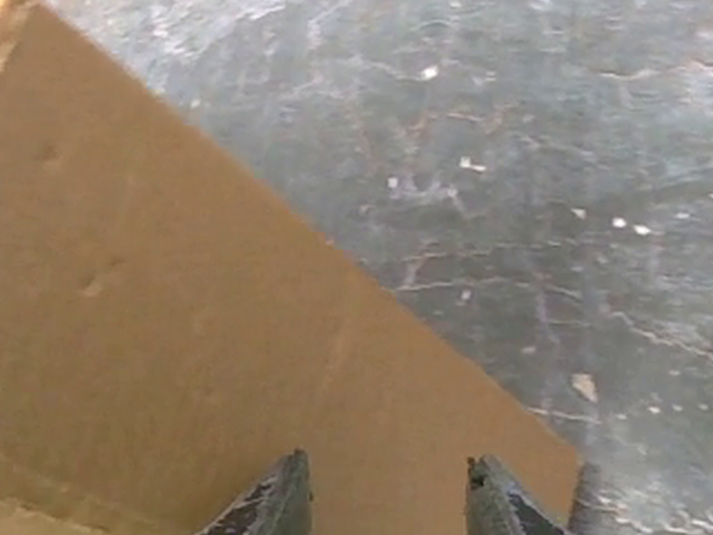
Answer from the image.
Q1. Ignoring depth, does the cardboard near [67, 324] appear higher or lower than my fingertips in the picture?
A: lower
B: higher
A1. B: higher

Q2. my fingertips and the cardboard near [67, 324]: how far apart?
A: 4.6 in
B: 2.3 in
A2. B: 2.3 in

